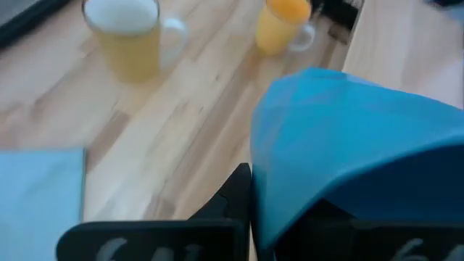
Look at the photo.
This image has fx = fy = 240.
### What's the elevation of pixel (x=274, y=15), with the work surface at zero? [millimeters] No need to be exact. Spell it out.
ninety-nine millimetres

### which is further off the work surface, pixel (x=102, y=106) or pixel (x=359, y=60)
pixel (x=359, y=60)

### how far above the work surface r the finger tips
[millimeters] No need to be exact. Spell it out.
two hundred sixty-one millimetres

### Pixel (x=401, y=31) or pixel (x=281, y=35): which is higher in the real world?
pixel (x=401, y=31)

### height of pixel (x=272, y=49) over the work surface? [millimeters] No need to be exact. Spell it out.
twenty millimetres

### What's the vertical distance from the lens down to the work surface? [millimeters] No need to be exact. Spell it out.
three hundred sixty-three millimetres

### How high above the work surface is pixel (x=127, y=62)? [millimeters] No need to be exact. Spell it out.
fifty-six millimetres

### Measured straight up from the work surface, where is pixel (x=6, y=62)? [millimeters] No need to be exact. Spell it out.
zero millimetres

